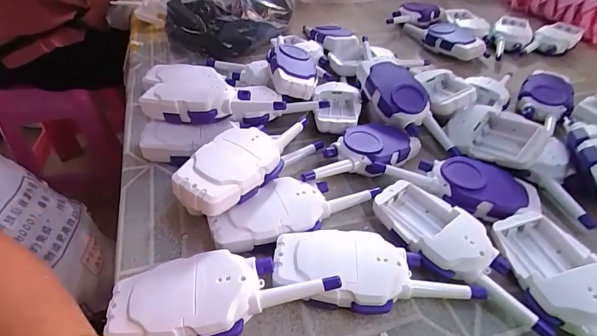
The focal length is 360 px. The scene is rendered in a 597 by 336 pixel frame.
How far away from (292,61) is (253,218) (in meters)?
0.238

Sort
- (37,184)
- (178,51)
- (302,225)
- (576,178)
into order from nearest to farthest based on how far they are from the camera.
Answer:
1. (302,225)
2. (576,178)
3. (178,51)
4. (37,184)

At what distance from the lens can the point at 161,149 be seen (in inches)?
14.99

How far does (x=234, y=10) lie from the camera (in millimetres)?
519

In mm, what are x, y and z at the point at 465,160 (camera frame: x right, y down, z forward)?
(170, -8, 364)

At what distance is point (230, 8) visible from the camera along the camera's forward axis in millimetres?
512

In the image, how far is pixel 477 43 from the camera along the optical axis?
1.767ft

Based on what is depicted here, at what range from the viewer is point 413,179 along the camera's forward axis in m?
0.356

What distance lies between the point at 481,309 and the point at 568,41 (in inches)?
18.38

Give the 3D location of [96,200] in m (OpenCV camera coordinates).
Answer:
(-0.698, 0.114, 1.237)

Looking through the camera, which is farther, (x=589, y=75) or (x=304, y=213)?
(x=589, y=75)

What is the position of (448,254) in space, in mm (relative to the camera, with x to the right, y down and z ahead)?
(122, 71, 291)

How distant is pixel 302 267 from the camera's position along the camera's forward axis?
0.911 feet

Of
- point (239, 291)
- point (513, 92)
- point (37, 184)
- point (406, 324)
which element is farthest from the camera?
point (37, 184)

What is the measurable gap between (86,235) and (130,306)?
0.649 m

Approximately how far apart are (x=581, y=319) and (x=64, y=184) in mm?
1362

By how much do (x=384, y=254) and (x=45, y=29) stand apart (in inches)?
34.19

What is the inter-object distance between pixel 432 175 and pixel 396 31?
37.0cm

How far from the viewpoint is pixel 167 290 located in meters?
0.261

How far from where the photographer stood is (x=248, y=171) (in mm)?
302

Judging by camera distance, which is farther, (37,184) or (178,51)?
(37,184)

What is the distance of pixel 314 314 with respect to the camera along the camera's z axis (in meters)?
0.285

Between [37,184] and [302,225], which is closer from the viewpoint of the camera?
[302,225]
